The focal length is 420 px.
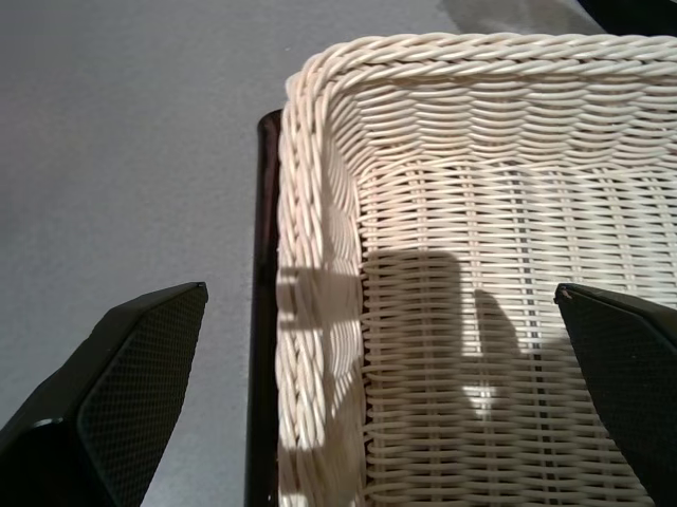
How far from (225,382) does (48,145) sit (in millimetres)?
481

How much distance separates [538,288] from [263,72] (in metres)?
0.564

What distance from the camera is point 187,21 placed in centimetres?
66.7

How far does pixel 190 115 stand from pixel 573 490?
640 mm

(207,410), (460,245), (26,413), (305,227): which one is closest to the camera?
(26,413)

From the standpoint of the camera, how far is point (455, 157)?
0.204 m

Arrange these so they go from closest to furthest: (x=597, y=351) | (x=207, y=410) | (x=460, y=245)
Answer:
(x=597, y=351) < (x=460, y=245) < (x=207, y=410)

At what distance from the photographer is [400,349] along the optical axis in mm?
192

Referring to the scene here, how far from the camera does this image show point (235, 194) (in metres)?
0.590

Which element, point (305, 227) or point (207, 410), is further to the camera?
point (207, 410)

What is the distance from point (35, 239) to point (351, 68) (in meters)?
0.647

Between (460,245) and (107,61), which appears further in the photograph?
(107,61)

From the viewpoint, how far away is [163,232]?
59.1 centimetres

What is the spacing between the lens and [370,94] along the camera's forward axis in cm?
17.0

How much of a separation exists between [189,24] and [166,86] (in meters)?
0.115

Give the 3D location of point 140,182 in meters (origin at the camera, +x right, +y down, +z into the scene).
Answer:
(-0.292, -0.113, 0.614)

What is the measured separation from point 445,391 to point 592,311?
0.114 meters

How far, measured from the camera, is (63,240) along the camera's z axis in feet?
1.996

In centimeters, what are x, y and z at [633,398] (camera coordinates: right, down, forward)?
(5.4, 2.6, 7.4)

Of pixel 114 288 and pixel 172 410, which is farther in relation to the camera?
pixel 114 288

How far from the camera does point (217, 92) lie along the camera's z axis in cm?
62.9

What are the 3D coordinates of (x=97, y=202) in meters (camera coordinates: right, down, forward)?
(-0.357, -0.084, 0.616)

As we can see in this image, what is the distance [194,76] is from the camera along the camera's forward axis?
0.642m
